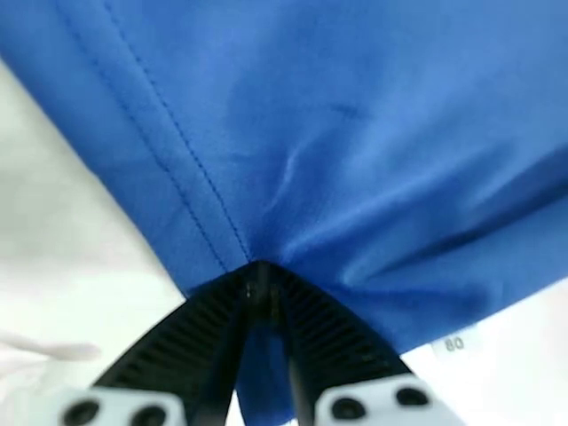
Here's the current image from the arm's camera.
**Question:** Tell me the distance from the viewpoint to the surface at column 131, row 194. In centimeters, please. Leave out the unit.
**Answer:** 10

**Question:** the surface at column 263, row 106 further than 4 centimetres from cam
**Answer:** Yes.

**Question:** Estimate depth: the surface at column 389, row 210. In centimeters, please. Leave out the unit.
**Answer:** 12

**Question:** Please tell me the depth of the surface at column 164, row 369 as seen from the camera. In centimeters, please. Leave out the unit.
**Answer:** 8

**Question:** Tell me the distance from the viewpoint to the surface at column 127, row 109. In centimeters, please. Leave out the unit.
**Answer:** 9

